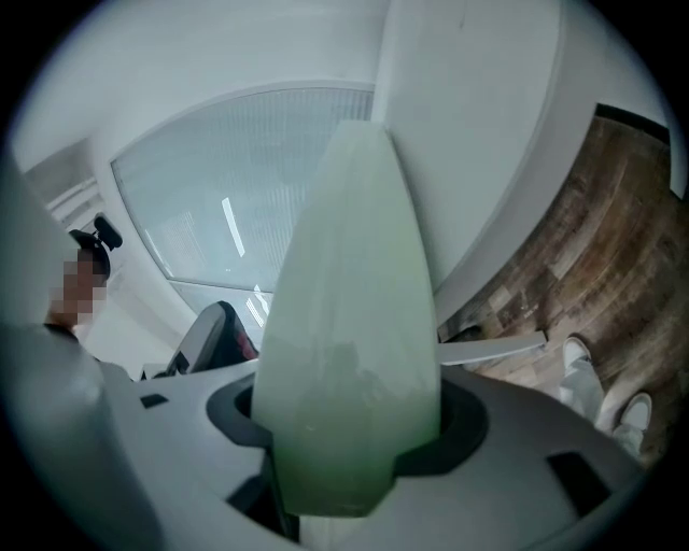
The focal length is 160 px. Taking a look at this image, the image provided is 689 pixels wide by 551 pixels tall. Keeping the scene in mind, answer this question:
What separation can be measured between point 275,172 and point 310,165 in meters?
0.151

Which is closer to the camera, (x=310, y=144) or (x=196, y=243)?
(x=310, y=144)

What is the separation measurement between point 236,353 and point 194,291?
5.289ft

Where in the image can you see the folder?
[350,323]

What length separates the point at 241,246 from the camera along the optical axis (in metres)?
0.816

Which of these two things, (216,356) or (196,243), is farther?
(196,243)

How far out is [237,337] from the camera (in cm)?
14.3

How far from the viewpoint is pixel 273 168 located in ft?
1.799

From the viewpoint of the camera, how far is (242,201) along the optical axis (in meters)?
0.638

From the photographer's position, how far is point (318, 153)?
515 mm

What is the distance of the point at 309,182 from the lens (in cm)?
59.3

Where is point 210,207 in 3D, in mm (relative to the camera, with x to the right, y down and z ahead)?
(-682, -347, 643)

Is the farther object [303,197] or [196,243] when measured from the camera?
[196,243]

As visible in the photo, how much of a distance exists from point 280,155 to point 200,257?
34.53 inches

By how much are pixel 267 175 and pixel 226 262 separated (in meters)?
0.635

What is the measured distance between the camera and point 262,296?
1.118 m

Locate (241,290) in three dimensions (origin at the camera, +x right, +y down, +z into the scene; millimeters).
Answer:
(-773, 104, 1084)

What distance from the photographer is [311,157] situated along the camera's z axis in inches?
20.70
